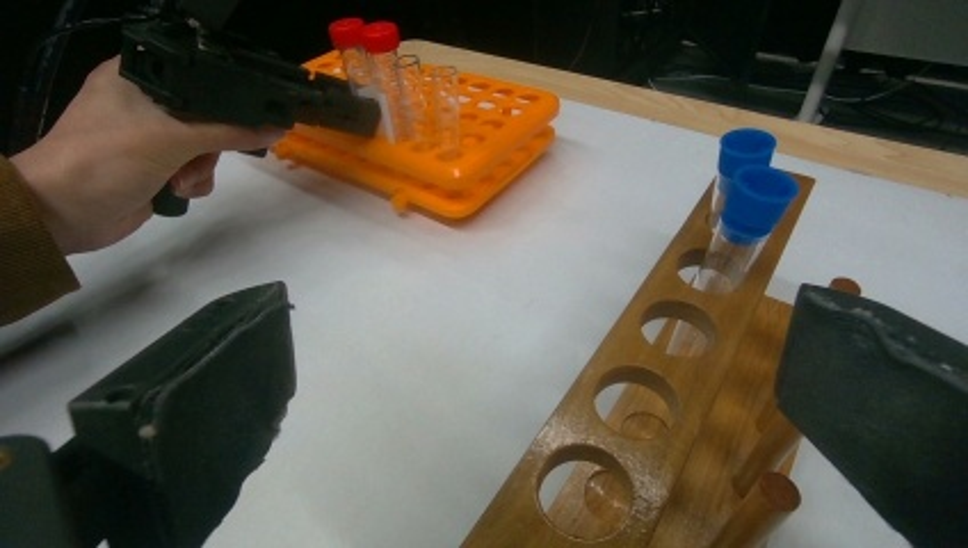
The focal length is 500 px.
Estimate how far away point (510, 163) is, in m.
0.346
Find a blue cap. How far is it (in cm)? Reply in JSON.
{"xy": [763, 188], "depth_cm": 14.0}
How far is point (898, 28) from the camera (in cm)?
128.5
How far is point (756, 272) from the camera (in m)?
0.166
